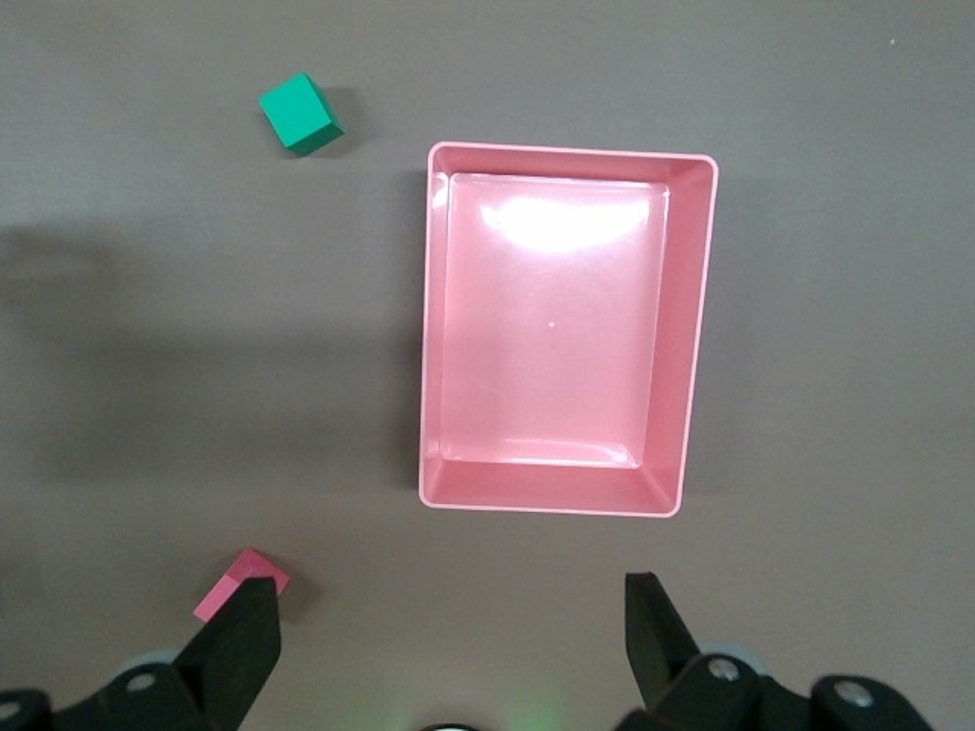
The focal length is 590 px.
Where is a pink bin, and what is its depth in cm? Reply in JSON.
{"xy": [564, 329], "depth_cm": 61.0}
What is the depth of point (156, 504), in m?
0.65
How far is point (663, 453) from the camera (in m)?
0.58
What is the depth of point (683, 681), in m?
0.10
